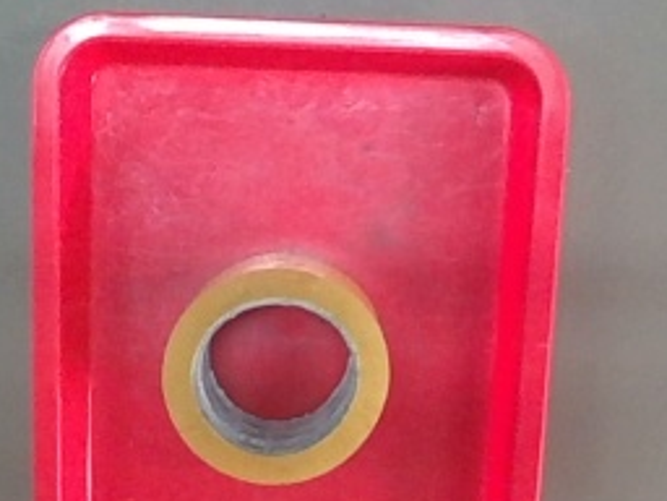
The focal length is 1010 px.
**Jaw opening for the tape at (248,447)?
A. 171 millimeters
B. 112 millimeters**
B. 112 millimeters

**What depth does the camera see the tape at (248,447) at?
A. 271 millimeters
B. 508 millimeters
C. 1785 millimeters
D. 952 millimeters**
B. 508 millimeters

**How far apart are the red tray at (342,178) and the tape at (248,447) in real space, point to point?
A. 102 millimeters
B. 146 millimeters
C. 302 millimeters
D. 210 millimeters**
B. 146 millimeters

